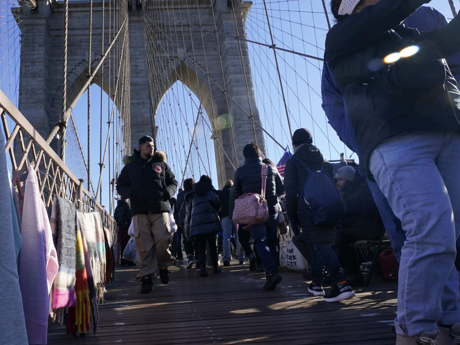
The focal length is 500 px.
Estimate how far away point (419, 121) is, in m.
2.16
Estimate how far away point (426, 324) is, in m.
2.09
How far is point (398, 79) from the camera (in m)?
2.14
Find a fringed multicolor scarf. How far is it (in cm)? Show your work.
Location: (95, 249)
Edge pixels: (90, 212), (103, 300)
Size in pixels = √((103 - 90)² + (300 - 212)²) = 89 px
Actual size ≈ 81.3 cm
Distance from the camera = focal length · actual size / size in pixels = 500 · 81.3 / 89 = 456.7 cm
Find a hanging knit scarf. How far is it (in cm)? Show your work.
Location: (64, 254)
Edge pixels: (59, 321), (64, 198)
Size in pixels = √((64 - 59)² + (321 - 198)²) = 123 px
Actual size ≈ 78.7 cm
Distance from the camera = focal length · actual size / size in pixels = 500 · 78.7 / 123 = 319.9 cm
